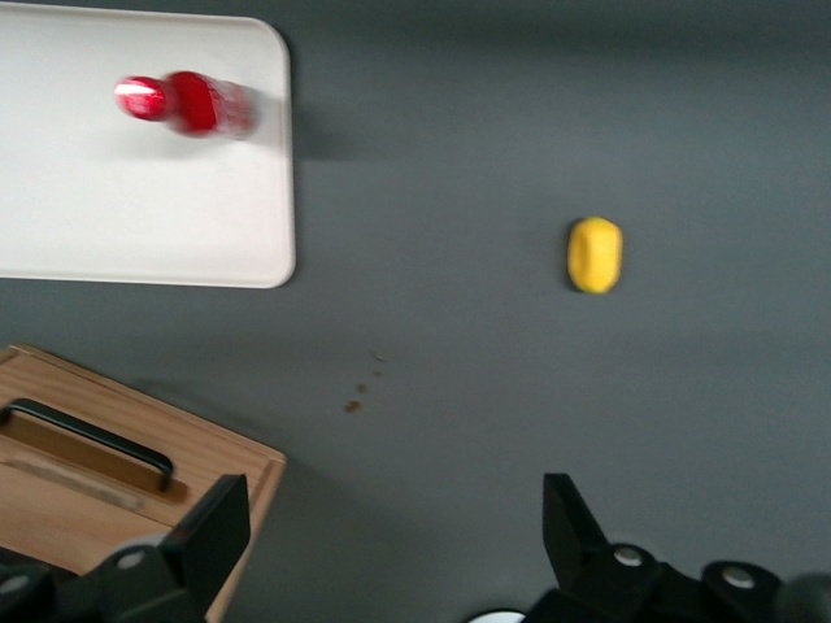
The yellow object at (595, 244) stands 47 mm high.
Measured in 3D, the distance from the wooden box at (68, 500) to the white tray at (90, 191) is 310 mm.
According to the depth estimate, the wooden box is 438 mm from the camera.
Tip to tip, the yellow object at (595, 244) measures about 79 mm.
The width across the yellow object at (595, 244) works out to 55 mm.
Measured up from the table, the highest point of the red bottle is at 177 mm.
